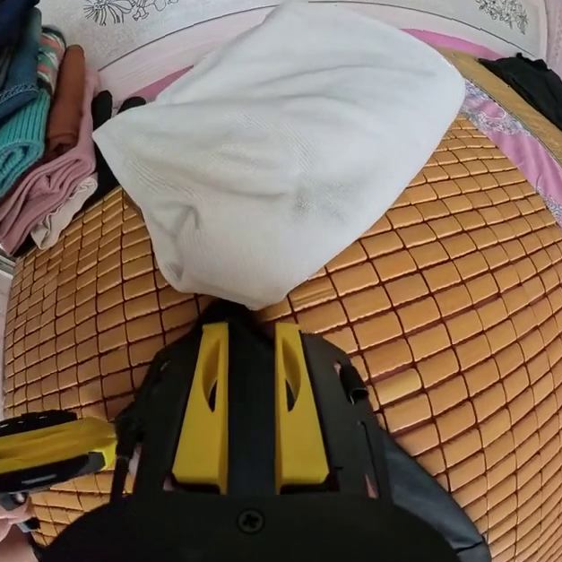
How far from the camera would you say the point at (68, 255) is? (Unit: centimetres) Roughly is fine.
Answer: 28 cm or so.
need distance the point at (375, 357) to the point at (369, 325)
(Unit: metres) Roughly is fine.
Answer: Just about 0.03 m.
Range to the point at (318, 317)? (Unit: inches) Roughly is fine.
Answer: Estimated at 8 in.
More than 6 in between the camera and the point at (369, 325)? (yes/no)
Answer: yes
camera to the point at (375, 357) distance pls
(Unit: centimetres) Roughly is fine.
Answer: Somewhere near 19 cm.
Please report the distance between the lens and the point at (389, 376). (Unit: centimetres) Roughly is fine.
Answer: I'd estimate 19 cm.
